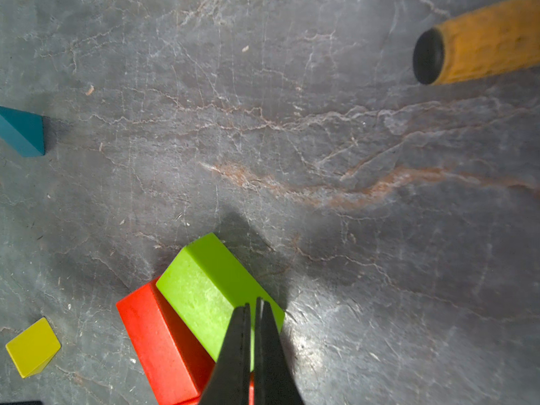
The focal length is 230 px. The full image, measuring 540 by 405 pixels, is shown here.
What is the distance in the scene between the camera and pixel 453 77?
9.3 centimetres

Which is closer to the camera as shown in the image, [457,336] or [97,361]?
[457,336]

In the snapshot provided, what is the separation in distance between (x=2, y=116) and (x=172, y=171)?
0.442ft

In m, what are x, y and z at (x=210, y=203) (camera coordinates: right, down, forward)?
(-0.037, 0.000, 0.137)

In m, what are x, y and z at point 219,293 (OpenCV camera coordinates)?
(-0.024, 0.040, 0.107)

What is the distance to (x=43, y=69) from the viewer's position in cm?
16.1

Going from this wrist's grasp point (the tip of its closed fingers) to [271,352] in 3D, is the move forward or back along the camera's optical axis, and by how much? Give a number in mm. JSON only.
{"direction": "back", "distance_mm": 26}

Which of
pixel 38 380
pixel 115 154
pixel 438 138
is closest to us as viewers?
pixel 438 138

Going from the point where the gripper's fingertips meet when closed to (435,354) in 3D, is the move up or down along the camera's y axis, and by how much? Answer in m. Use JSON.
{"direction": "down", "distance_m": 0.018}

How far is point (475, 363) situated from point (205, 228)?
0.473ft

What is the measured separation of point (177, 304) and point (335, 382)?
0.306 ft

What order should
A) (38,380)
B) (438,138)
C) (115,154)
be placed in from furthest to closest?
(38,380) > (115,154) > (438,138)

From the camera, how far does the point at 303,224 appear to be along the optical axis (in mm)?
126

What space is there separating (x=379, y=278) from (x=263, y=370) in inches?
3.13

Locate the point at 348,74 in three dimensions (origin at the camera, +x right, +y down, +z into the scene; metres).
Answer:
(0.038, -0.059, 0.116)

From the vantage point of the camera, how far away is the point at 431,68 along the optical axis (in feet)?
0.311

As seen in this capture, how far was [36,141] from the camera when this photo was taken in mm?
160

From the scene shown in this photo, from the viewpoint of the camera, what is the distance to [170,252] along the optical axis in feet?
0.479

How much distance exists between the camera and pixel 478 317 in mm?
113

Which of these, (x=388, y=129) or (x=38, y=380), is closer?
(x=388, y=129)

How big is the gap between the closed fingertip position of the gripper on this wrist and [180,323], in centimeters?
4.8

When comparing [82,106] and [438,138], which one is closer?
[438,138]

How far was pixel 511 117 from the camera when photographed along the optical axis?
0.345 ft

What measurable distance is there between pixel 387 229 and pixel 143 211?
0.483ft

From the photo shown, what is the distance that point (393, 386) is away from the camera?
12.3 cm

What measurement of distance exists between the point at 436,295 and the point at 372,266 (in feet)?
0.094

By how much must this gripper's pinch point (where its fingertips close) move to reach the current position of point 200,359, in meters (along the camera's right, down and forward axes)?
(-0.028, 0.031, 0.025)
